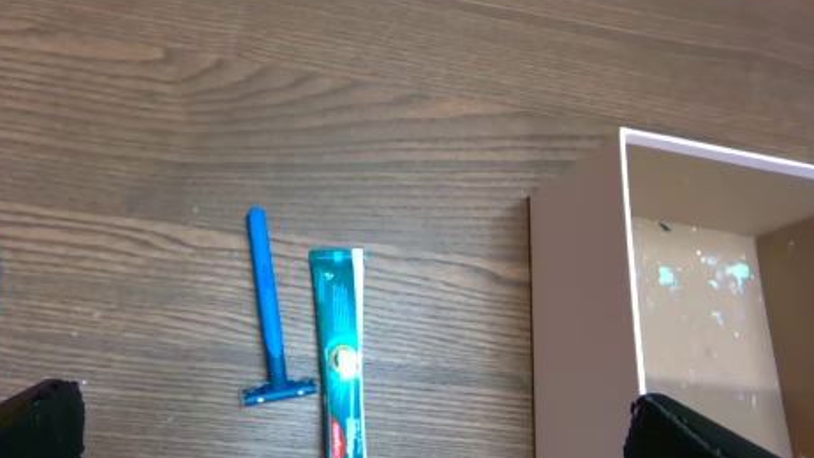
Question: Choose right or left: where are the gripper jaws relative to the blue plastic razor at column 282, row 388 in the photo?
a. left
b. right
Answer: b.

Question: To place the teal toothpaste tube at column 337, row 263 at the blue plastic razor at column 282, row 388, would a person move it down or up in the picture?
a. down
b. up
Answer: a.

